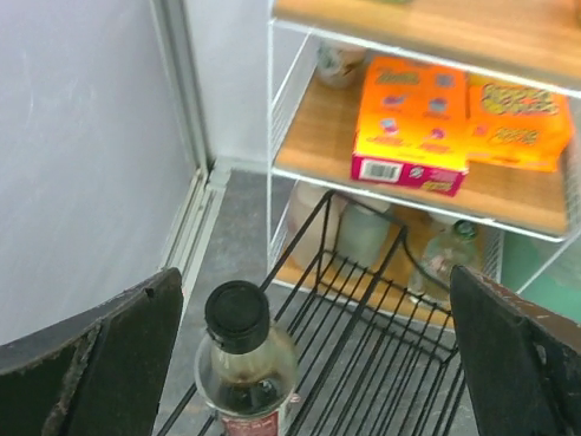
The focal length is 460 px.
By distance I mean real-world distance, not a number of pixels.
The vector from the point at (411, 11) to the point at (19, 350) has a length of 13.1 in.
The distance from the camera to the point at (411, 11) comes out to 13.1 in.
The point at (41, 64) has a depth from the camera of 15.4 in.
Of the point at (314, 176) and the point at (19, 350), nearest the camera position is the point at (19, 350).
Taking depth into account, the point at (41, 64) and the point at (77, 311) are 10.1 in apart.
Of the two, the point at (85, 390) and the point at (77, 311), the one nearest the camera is the point at (85, 390).
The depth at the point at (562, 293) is 19.8 in.
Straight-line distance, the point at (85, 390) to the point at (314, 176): 15.2 in.
